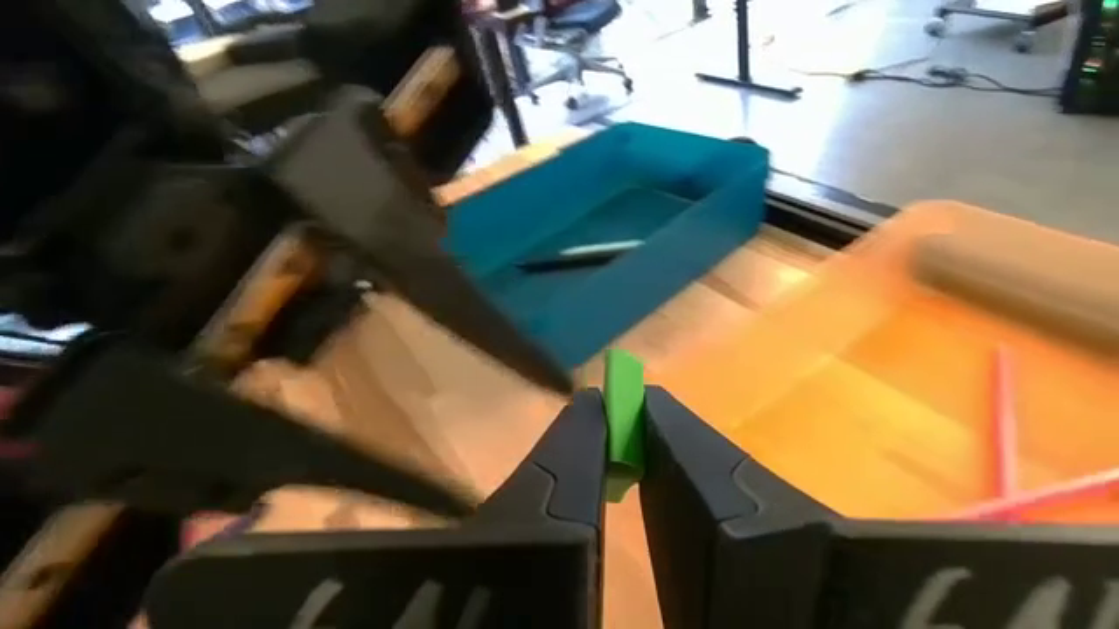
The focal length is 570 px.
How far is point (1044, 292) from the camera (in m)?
0.320
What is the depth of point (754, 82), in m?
3.240
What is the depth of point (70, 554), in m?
0.118
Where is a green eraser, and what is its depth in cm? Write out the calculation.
Location: (623, 392)
Opposite edges: (624, 352), (624, 497)
Size in the image = 497 - 352 = 145 px
True size ≈ 2.8 cm
Depth = focal length * true size / size in the image = 570 * 2.8 / 145 = 11.0 cm
